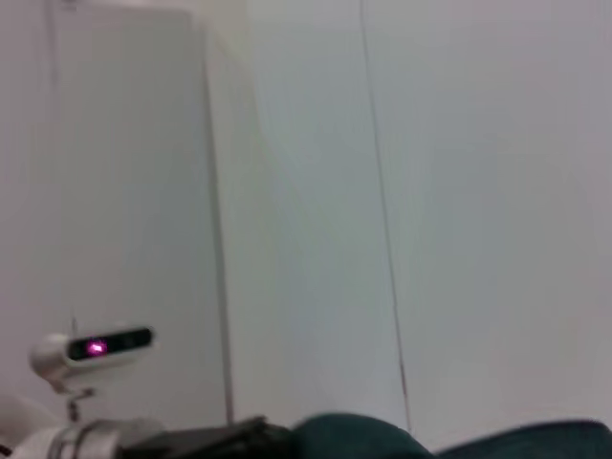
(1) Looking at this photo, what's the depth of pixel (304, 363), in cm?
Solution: Around 119.8 cm.
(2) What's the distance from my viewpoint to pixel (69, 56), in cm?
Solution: Somewhere near 148.8 cm.
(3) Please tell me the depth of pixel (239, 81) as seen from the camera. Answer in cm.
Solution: Maybe 144.3 cm.
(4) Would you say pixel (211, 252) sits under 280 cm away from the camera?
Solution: yep
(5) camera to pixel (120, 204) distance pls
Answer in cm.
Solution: Maybe 151.8 cm.
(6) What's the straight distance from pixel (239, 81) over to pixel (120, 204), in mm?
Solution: Somewhere around 446 mm.
